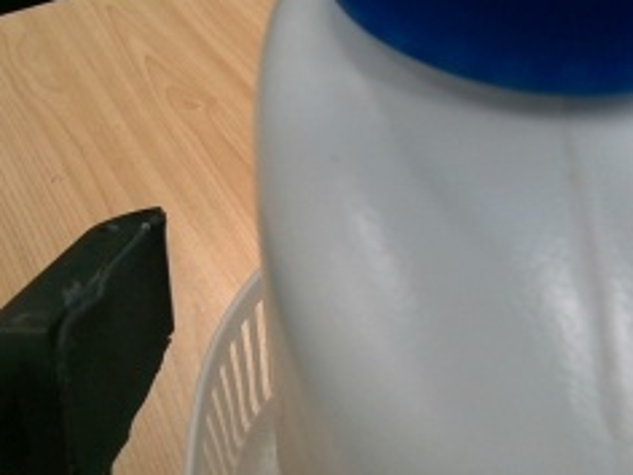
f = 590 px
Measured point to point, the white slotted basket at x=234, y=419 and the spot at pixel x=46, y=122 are 0.254 m apart.
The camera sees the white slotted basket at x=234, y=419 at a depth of 0.172 m.
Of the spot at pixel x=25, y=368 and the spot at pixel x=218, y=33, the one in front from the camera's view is the spot at pixel x=25, y=368.
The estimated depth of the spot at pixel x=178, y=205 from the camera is 0.309 m.
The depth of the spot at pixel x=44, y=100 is 0.360 m.
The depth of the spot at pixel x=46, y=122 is 0.348 m.
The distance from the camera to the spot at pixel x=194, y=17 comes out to 0.417 m.
